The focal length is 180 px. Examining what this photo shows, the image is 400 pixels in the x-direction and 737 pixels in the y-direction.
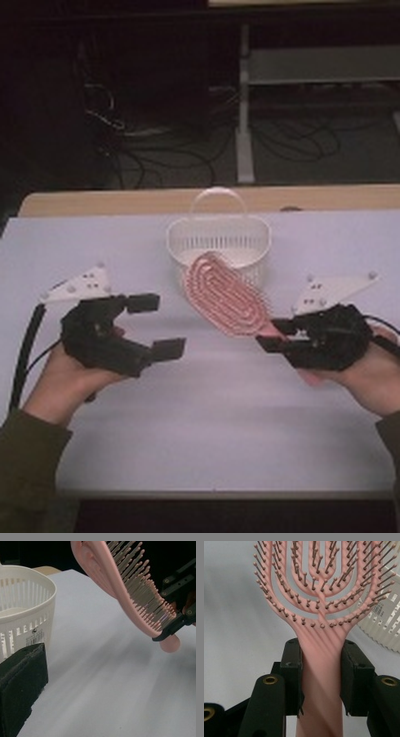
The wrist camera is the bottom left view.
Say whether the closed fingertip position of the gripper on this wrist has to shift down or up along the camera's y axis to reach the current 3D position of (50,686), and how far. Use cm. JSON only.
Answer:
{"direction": "down", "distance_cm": 5.7}

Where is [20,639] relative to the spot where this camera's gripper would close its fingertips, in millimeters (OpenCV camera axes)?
(-107, -7, 99)

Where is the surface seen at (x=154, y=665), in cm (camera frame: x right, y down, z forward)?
(10.6, 5.0, 32.3)

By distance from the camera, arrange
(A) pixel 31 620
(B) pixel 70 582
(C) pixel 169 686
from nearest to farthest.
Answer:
(A) pixel 31 620 < (C) pixel 169 686 < (B) pixel 70 582

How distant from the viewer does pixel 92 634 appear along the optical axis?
355mm

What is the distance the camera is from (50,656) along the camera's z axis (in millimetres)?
288

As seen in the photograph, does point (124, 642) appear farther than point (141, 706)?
Yes

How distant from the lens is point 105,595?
0.502 meters

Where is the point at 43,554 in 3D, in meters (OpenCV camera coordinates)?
(-0.447, -0.692, 1.485)

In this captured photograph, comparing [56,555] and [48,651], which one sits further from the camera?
[56,555]

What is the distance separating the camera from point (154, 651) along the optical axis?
1.162ft

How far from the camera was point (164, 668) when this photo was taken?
12.68 inches

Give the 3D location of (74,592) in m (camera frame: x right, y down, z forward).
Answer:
(-0.060, -0.122, 0.475)

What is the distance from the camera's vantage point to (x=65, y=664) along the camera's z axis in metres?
0.284

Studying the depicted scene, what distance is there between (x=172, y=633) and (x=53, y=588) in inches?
6.80

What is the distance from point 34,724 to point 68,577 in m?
0.439

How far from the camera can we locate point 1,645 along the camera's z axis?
0.650ft

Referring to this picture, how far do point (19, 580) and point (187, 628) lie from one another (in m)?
0.407

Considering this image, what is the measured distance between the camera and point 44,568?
61.9 cm

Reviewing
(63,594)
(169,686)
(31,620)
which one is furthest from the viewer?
(63,594)

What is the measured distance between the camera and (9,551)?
2.066 m

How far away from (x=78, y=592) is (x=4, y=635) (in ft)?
1.028

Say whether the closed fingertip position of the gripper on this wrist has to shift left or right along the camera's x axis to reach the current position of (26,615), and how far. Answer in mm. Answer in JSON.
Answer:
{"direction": "left", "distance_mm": 95}

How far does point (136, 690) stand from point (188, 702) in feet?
0.296

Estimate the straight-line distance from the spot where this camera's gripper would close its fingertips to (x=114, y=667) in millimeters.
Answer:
190

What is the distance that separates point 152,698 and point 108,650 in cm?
11.2

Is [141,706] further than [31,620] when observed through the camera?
Yes
